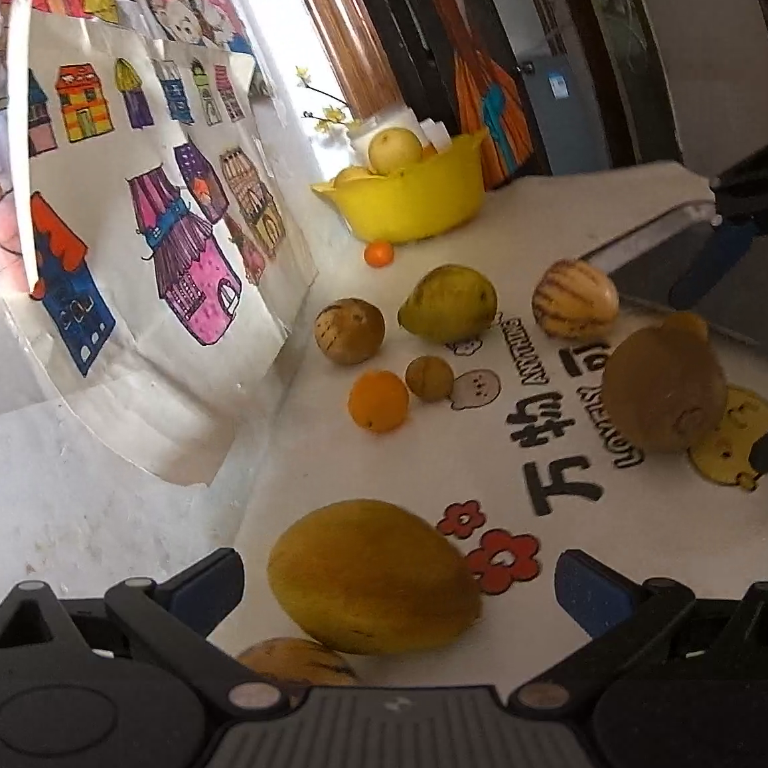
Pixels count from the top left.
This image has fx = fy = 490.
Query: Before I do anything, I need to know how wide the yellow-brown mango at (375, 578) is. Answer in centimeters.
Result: 6.9
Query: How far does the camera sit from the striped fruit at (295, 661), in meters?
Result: 0.136
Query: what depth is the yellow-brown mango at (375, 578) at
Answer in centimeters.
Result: 14.6
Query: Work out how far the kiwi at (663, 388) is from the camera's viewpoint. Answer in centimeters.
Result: 17.7
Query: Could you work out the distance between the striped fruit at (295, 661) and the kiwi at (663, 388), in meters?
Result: 0.168
